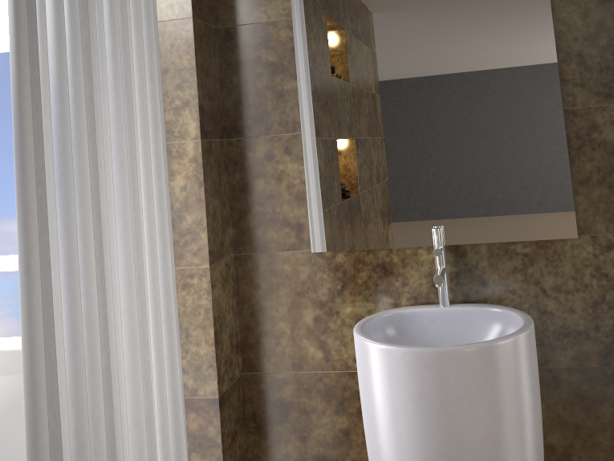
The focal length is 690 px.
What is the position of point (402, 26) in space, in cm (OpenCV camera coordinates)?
(29, -60, 200)

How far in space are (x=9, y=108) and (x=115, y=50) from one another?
2.44ft

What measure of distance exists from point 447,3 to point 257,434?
1418mm

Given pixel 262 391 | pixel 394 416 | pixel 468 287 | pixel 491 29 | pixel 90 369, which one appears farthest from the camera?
pixel 262 391

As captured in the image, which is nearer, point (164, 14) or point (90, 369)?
point (90, 369)

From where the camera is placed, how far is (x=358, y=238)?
2.11 metres

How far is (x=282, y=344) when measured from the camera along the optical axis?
7.28 ft

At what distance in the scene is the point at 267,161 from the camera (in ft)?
7.08

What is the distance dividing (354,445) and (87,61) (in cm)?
141

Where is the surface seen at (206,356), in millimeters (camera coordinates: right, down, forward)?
(-279, 342, 2062)

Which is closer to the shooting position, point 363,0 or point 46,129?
point 46,129

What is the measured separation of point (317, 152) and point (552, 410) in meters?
0.97

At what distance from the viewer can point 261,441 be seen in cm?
227

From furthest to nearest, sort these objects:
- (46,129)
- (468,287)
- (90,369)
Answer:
(468,287)
(90,369)
(46,129)

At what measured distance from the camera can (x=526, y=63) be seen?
6.32ft

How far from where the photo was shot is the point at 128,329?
4.93ft

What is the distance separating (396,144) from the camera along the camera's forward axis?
2047mm

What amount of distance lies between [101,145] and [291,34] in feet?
2.97

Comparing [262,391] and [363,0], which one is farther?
[262,391]

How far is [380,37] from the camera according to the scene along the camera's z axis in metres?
2.02

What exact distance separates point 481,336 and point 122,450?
3.29 feet

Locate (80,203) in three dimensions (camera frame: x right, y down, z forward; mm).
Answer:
(-418, -52, 1311)

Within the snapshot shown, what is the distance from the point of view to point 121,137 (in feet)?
4.79
